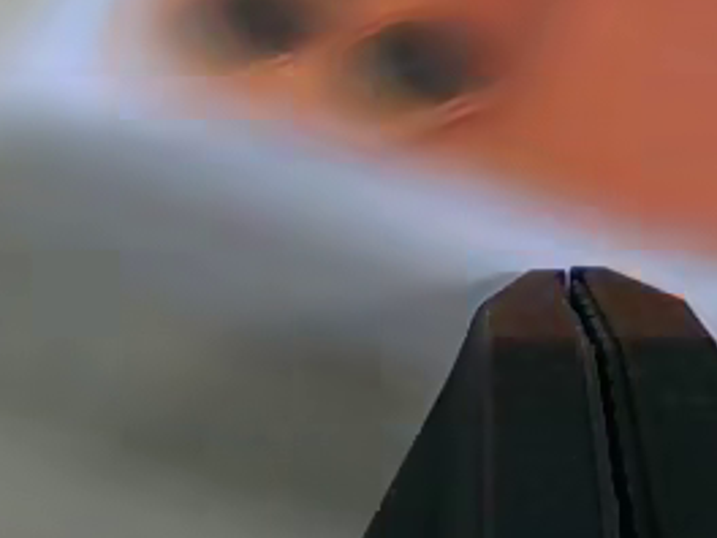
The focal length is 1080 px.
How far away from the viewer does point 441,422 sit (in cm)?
7.4

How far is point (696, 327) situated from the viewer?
0.077m

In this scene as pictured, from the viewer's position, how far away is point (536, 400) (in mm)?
70

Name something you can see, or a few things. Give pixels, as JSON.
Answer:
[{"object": "box wall", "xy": [226, 167]}]

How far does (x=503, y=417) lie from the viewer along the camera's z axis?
69 millimetres

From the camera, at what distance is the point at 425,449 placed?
0.072 meters
